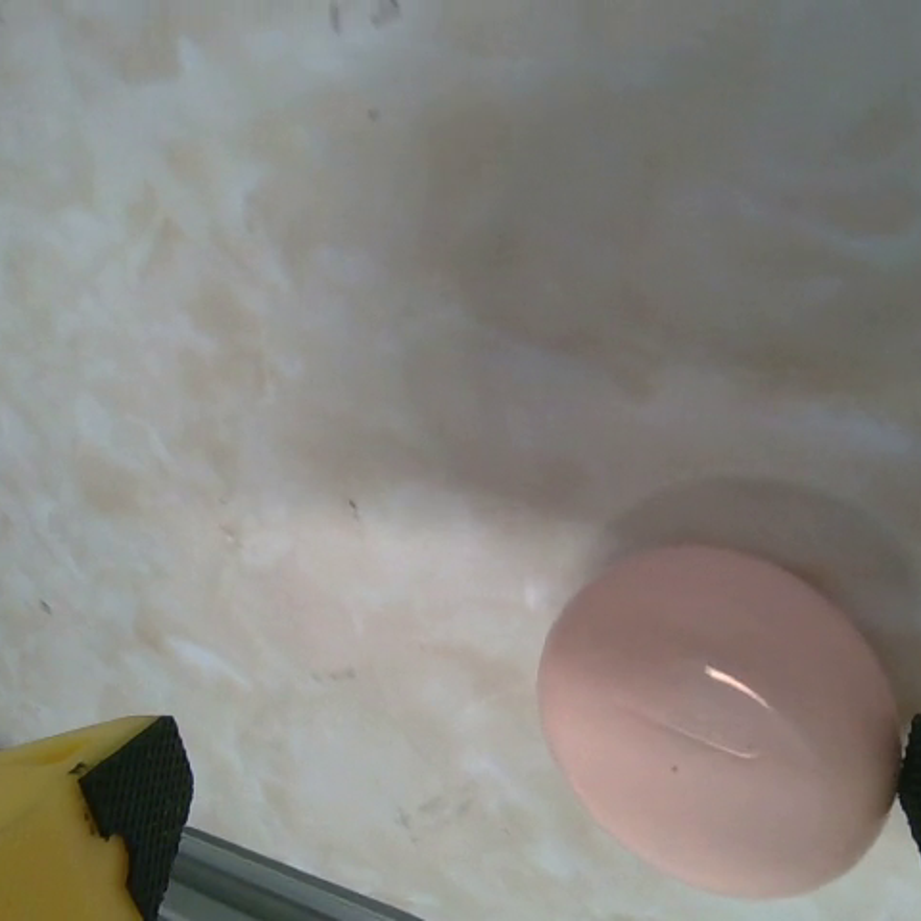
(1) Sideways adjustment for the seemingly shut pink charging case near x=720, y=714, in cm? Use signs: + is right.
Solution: 2.3
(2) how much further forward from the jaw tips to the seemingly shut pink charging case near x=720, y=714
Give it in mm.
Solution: 8
